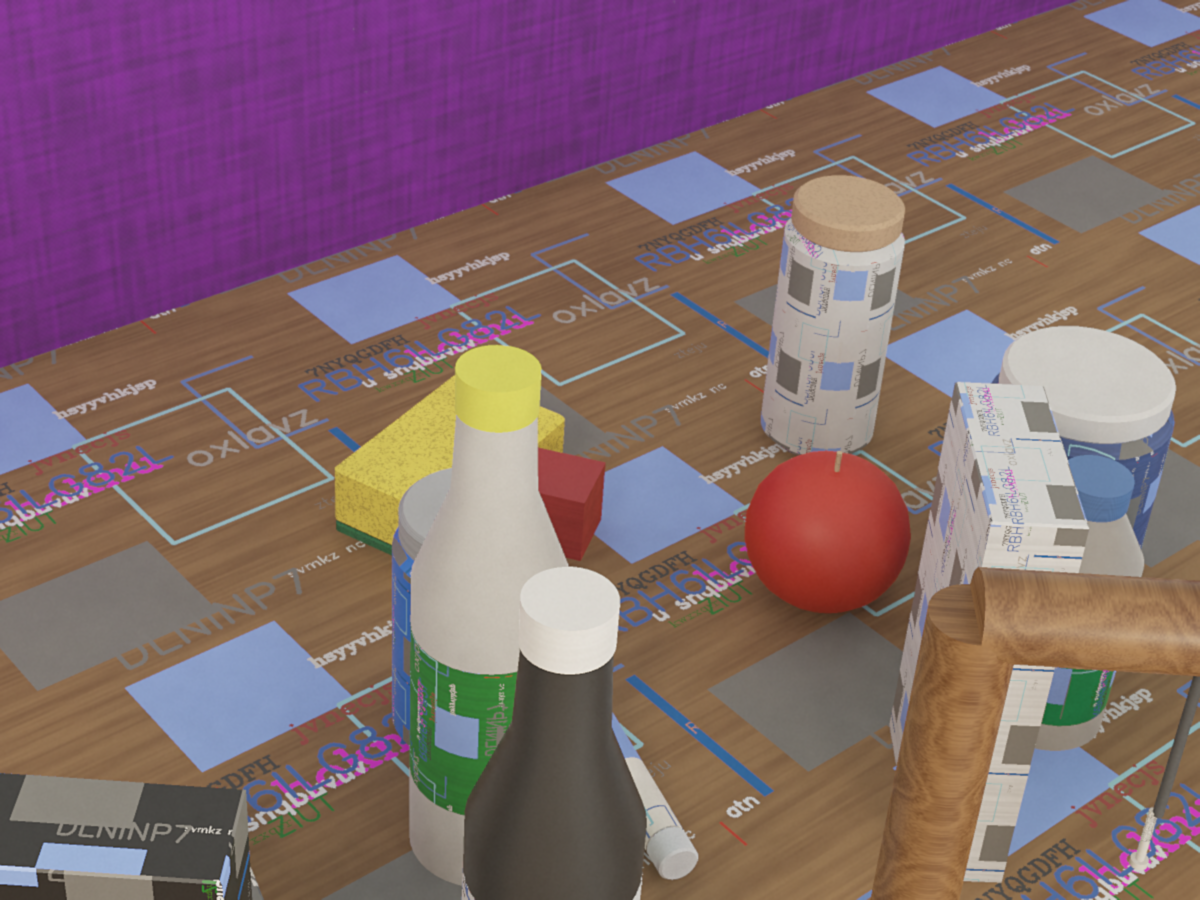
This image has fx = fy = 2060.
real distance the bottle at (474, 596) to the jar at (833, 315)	0.345 m
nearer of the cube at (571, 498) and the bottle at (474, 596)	the bottle
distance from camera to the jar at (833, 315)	1.027 m
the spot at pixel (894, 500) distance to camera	0.956 m
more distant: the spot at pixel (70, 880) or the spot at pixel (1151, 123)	the spot at pixel (1151, 123)
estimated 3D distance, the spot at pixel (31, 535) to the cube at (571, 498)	0.262 m
